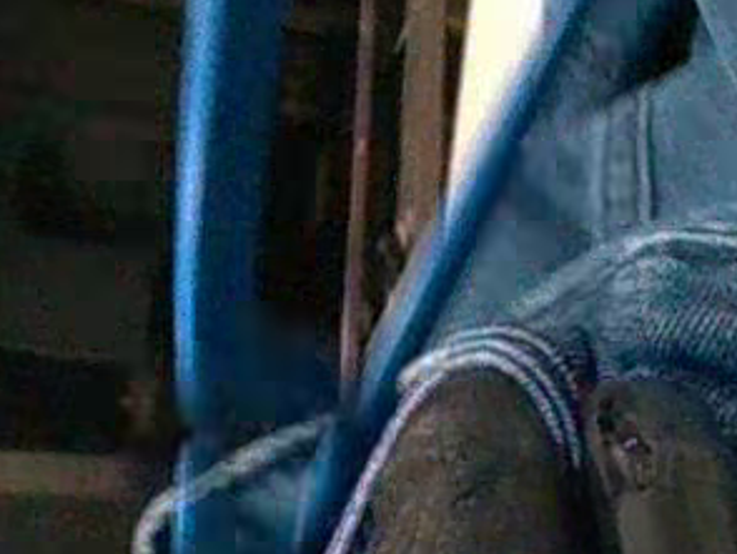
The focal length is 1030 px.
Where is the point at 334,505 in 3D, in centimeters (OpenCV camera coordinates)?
(-0.4, 2.6, 11.7)

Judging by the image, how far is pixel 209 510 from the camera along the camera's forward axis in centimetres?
11.9

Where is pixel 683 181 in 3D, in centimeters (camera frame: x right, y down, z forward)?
(4.5, -1.4, 14.2)

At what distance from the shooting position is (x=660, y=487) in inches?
2.67

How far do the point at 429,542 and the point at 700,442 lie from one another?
22mm

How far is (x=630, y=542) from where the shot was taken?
2.58 inches

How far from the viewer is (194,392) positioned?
4.72 inches

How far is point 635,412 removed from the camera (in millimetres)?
77

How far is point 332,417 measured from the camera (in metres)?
0.12

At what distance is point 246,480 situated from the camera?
0.387ft

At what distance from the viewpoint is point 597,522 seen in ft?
0.24

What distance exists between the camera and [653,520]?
6.6 centimetres

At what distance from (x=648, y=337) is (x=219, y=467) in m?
0.05

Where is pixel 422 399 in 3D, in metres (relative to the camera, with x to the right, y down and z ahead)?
(0.005, 0.011, 0.088)

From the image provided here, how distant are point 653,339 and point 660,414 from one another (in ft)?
0.08

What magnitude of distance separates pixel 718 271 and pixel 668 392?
0.075 ft
